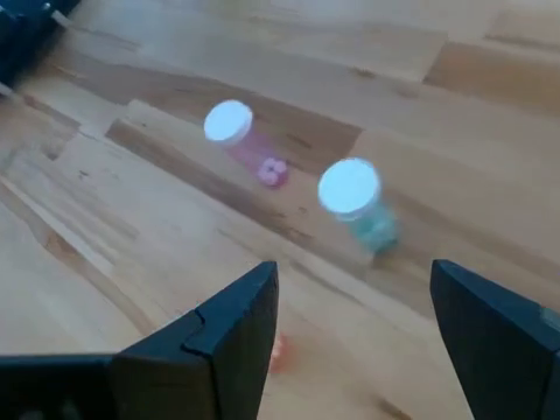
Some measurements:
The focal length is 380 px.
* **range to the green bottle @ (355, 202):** 15.9 cm
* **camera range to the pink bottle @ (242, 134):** 20.8 cm
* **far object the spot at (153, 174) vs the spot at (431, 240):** the spot at (153, 174)
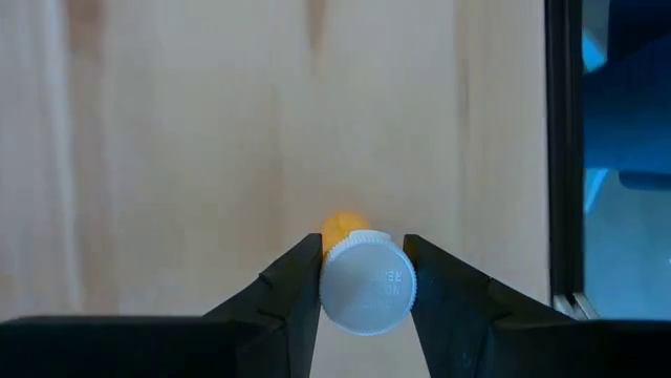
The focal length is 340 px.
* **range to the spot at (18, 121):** 14.2 cm
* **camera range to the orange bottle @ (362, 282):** 8.6 cm
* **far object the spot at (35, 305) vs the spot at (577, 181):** the spot at (577, 181)
